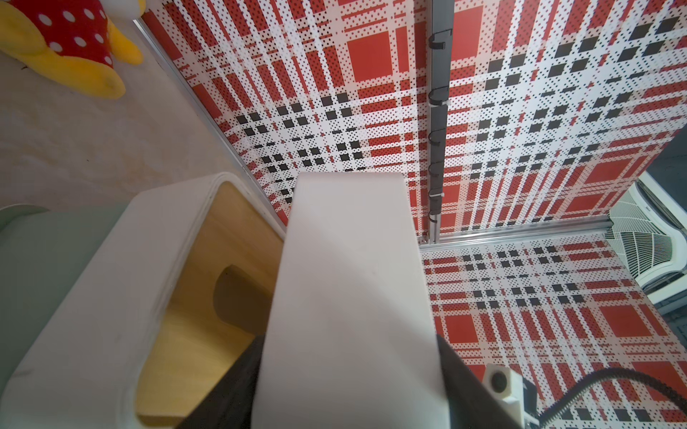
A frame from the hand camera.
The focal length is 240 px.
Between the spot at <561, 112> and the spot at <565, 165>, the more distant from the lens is the spot at <565, 165>.
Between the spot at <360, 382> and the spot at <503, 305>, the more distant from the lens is the spot at <503, 305>.
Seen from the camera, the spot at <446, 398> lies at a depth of 7.3 cm.
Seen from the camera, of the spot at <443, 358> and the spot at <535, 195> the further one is the spot at <535, 195>.
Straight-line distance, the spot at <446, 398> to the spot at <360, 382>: 2.7 cm.
